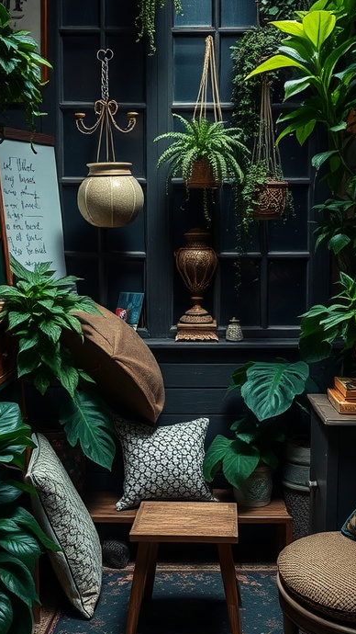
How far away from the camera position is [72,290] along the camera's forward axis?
3.42m

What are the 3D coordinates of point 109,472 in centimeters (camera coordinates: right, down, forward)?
(-33, 76, 368)

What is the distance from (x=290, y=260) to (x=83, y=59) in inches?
54.7

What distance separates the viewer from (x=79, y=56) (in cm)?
360

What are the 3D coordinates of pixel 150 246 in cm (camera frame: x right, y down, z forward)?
(-13, -34, 367)

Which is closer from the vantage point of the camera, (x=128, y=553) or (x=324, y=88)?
(x=324, y=88)

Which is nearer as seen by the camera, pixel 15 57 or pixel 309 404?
pixel 15 57

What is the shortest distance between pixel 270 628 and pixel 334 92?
2.05 metres

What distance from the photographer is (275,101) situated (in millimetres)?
3593

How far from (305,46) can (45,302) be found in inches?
52.2

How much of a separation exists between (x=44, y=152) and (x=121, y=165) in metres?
0.41

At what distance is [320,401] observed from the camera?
9.56 feet

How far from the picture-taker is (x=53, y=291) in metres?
2.88

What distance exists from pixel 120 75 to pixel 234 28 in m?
0.59

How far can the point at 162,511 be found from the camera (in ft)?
9.50

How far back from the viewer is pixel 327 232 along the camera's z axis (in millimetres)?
2921

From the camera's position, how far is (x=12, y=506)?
2.24 meters

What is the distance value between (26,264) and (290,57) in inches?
58.7

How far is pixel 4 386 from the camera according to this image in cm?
294

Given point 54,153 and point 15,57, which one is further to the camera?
point 54,153

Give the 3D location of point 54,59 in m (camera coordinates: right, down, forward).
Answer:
(-0.59, -1.22, 3.57)
